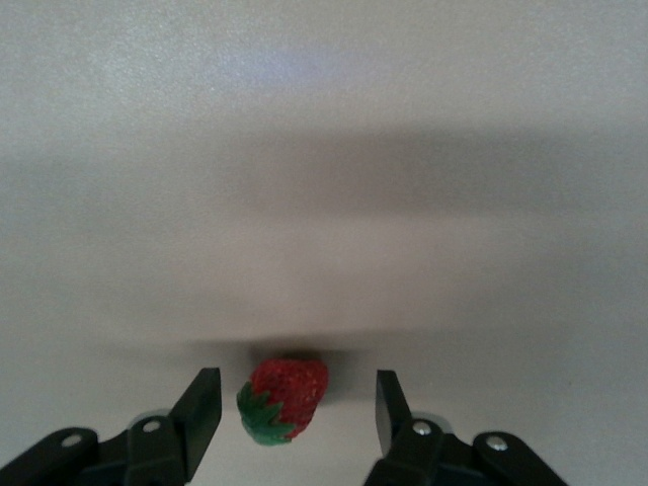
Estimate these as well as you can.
Tell me the width of the strawberry in the real world. Roughly is fine. -> 1 inch.
What's the camera's distance to the strawberry? Roughly is fine. -> 6 inches.
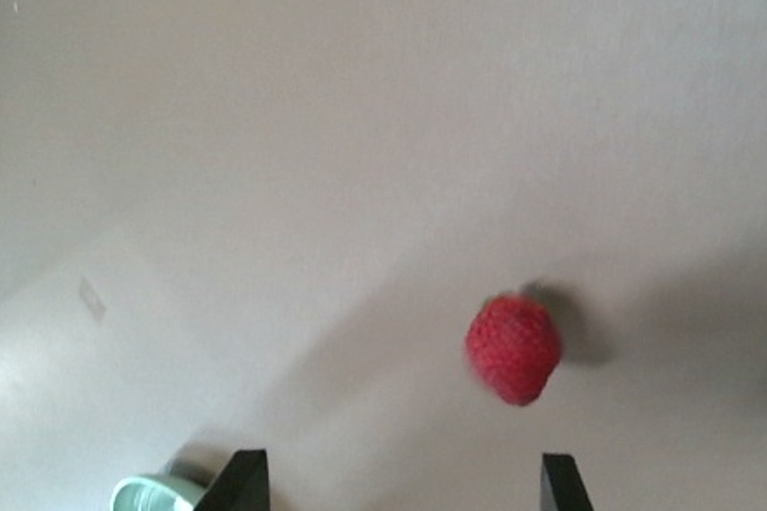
What's the camera's distance to the strawberry at <511, 344>? Roughly is fine. -> 9 inches.
